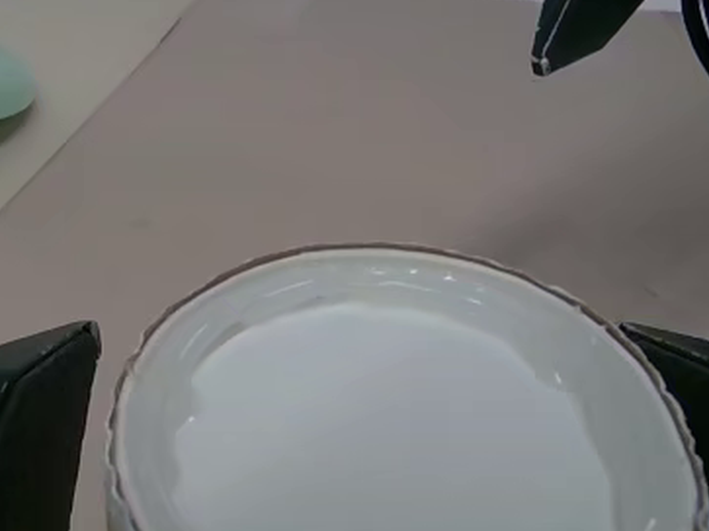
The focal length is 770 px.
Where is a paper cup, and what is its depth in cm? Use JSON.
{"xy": [409, 512], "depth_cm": 7.0}
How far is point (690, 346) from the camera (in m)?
0.083
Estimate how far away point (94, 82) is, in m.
0.533
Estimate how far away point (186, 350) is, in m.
0.081
